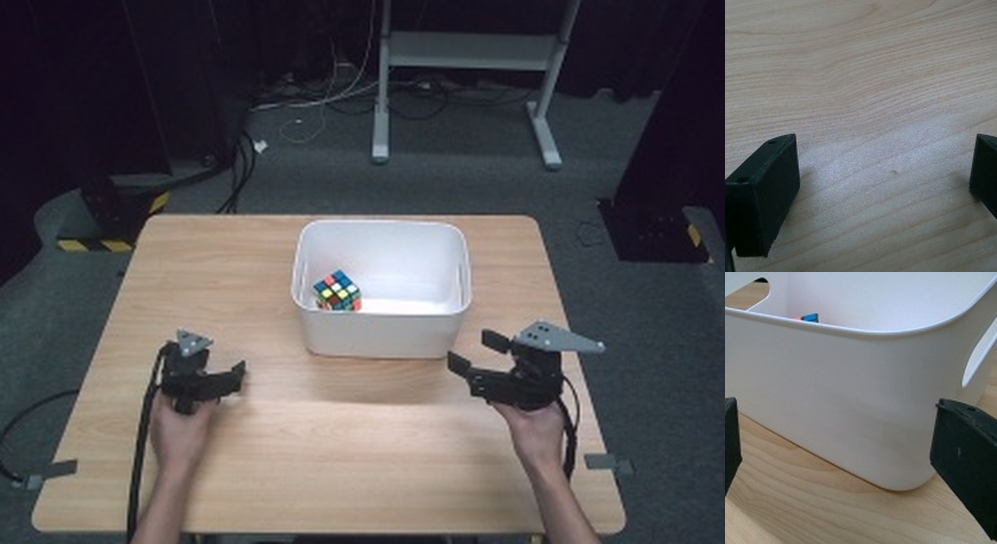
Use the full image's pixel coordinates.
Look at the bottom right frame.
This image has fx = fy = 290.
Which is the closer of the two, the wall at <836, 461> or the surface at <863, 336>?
Weighing the wall at <836, 461> against the surface at <863, 336> for camera distance, the nearer is the surface at <863, 336>.
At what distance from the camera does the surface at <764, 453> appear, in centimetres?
Measured from the camera, the surface at <764, 453> is 27.9 centimetres away.
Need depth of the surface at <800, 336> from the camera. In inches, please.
The range from the camera to the surface at <800, 336> is 6.1 inches.
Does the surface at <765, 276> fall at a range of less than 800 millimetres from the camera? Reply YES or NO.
YES.
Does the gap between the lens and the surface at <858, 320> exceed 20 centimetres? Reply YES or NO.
YES.
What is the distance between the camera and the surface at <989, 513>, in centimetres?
The depth of the surface at <989, 513> is 8.1 centimetres.
